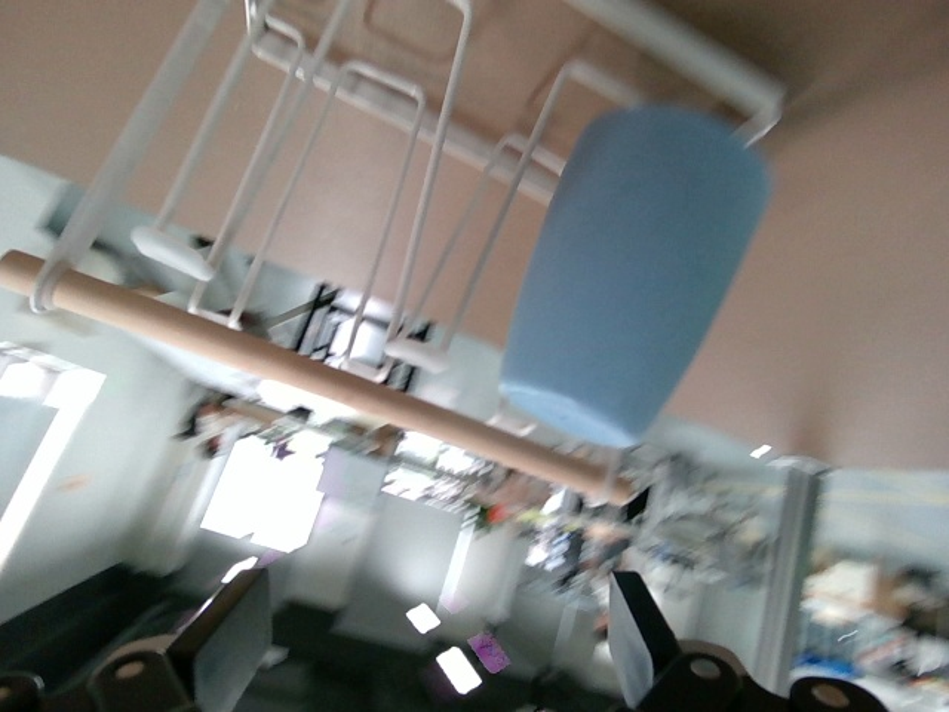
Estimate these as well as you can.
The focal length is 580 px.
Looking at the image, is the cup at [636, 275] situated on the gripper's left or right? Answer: Measured against the claw, the cup at [636, 275] lies right.
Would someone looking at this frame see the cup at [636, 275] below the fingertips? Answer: No.
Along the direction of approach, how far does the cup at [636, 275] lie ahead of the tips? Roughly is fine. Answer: Looking down the gripper's axis, the fingertips are behind the cup at [636, 275] by 1 inch.
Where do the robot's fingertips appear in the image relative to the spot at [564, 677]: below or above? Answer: In the image, the robot's fingertips are above the spot at [564, 677].
